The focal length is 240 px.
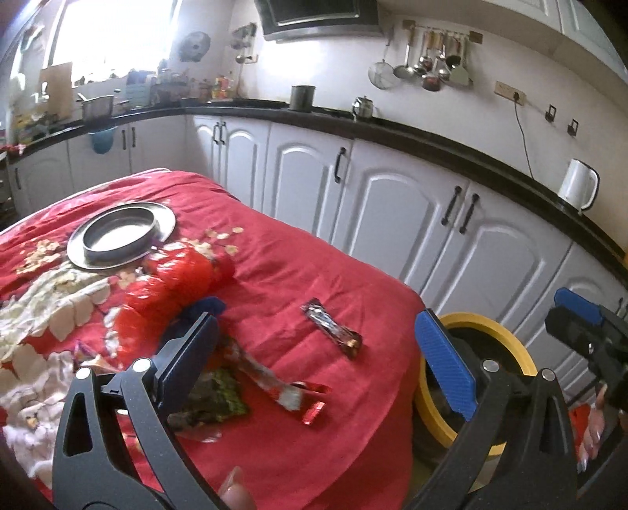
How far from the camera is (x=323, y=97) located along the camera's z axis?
4.275 feet

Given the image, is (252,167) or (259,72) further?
(259,72)

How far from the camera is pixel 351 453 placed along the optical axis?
5.35 inches

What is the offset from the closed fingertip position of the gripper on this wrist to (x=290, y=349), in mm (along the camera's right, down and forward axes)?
(-22, 61, 87)

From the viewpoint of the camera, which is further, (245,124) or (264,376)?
(245,124)

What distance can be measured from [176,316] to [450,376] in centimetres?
19.8

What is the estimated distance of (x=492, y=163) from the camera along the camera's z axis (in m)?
0.865

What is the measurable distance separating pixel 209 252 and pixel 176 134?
1475mm

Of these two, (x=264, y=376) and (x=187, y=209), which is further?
(x=187, y=209)

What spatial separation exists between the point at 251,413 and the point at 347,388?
0.281ft

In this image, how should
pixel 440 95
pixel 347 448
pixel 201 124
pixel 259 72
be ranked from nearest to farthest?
pixel 347 448 < pixel 440 95 < pixel 201 124 < pixel 259 72

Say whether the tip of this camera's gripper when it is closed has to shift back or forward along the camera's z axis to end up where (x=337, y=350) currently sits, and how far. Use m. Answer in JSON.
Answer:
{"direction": "forward", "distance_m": 0.092}

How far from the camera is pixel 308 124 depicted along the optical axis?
808 mm

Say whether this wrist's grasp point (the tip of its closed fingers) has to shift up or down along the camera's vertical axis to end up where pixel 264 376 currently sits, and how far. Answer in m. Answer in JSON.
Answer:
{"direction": "down", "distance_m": 0.067}

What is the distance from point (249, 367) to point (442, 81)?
1363 mm

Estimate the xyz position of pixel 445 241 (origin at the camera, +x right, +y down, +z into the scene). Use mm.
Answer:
(414, -26, 680)

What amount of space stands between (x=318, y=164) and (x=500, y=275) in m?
0.744

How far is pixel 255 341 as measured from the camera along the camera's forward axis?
216 millimetres

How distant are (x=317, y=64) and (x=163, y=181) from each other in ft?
4.349

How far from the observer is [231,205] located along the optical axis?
421 mm

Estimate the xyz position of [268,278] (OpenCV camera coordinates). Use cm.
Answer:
(-5.7, 3.6, 30.2)

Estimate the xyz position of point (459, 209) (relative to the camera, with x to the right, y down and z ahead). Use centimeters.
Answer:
(43.3, -11.9, 61.7)

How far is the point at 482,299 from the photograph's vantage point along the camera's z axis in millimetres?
649

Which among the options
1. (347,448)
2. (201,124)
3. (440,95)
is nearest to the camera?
(347,448)

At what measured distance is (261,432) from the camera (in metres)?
0.142

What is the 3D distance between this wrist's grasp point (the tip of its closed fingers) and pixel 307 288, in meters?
0.164

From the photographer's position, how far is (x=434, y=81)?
892 mm
